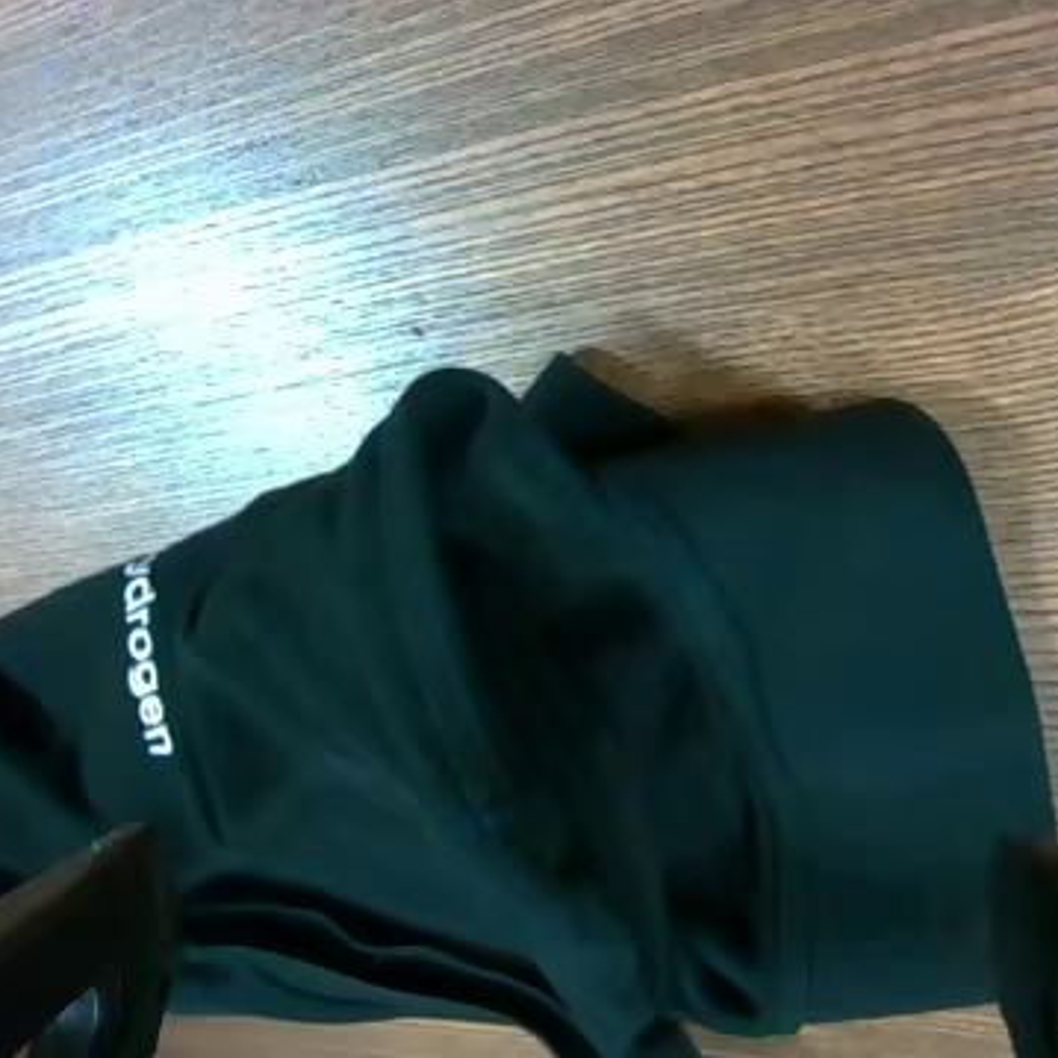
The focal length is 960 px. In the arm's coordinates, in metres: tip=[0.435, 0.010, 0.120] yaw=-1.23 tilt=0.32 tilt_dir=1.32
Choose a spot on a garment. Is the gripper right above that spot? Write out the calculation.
Garment: at (552, 714)
Spot straight below the gripper: (740, 571)
Error right in the picture ≈ -0.039 m
Error up in the picture ≈ -0.035 m
Picture right, in the arm's axes = (cos(yaw), sin(yaw)) = (cos(-1.23), sin(-1.23)) = (0.334, -0.942)
Picture up, in the arm's axes = (-sin(yaw), cos(yaw)) = (0.942, 0.334)
Move = error right · picture right + error up · picture up = -0.039 · (0.334, -0.942) + (-0.035) · (0.942, 0.334) = (-0.046, 0.025) m
Target = tip + move = (0.435, 0.010) + (-0.046, 0.025) = (0.389, 0.035) m
Distance to move = √((-0.046)² + 0.025²) = 0.052 m
Lined up (within 0.02 m)? 0.052 ≥ 0.02, so no
